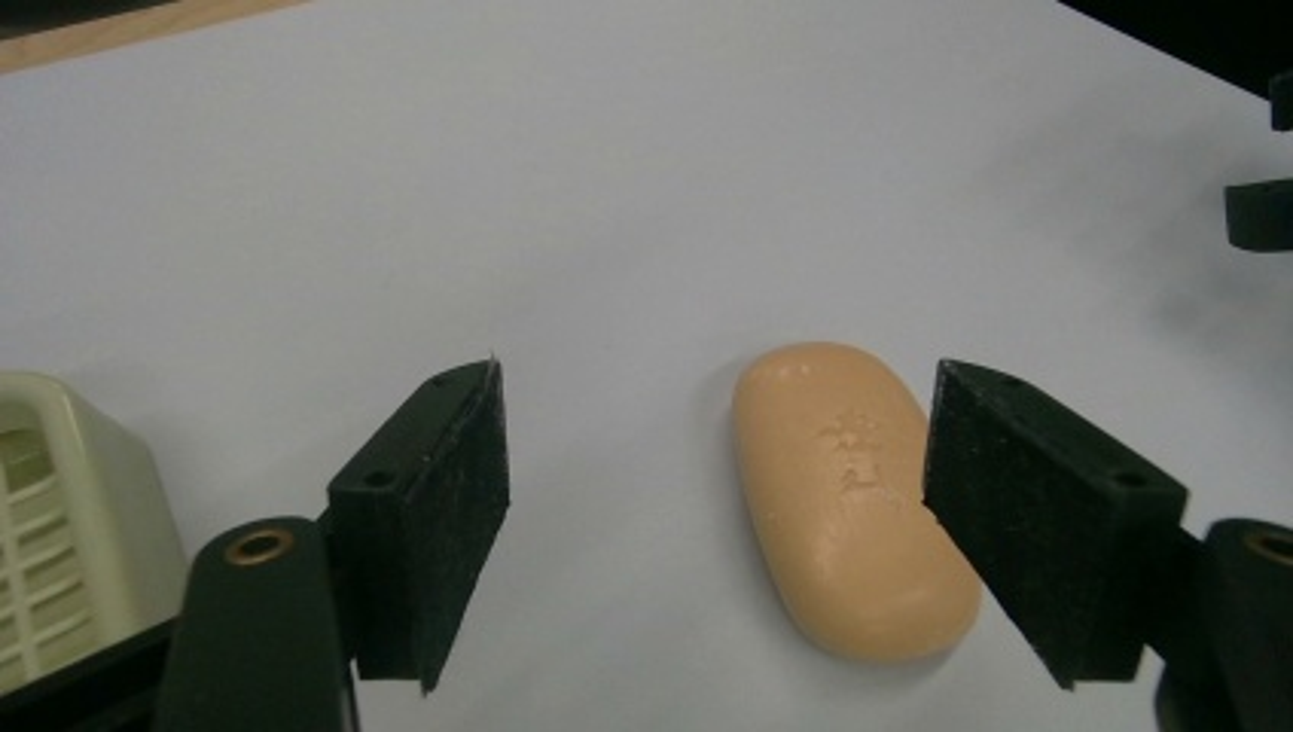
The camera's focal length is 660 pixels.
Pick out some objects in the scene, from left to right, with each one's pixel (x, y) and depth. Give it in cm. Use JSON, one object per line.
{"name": "pale green plastic basket", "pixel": [89, 541], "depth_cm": 13.9}
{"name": "orange soap bar", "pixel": [830, 443], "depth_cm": 17.4}

